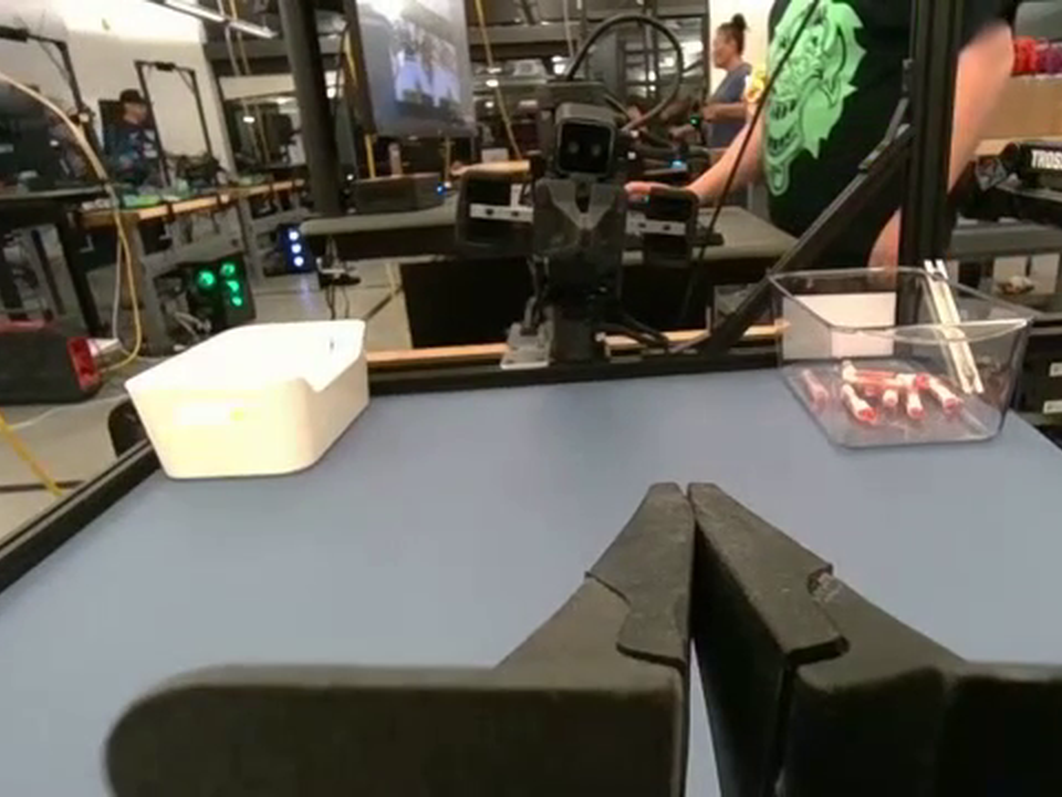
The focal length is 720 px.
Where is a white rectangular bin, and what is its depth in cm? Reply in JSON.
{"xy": [253, 410], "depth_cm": 55.0}
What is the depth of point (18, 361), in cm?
345.5
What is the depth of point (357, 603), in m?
0.409
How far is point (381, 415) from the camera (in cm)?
69.6
